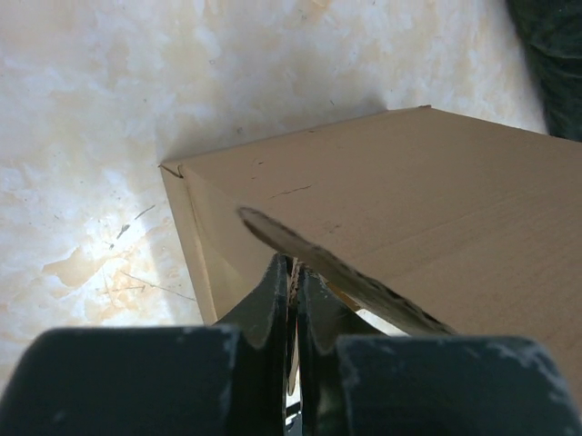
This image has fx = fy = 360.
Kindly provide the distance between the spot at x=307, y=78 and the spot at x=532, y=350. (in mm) approx. 344 mm
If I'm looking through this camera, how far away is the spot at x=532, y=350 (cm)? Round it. approx. 3 cm
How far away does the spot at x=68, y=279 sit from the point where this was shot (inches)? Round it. approx. 11 in
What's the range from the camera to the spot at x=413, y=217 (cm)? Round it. approx. 18 cm
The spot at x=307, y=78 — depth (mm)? approx. 343 mm
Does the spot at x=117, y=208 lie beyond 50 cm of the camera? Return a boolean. false
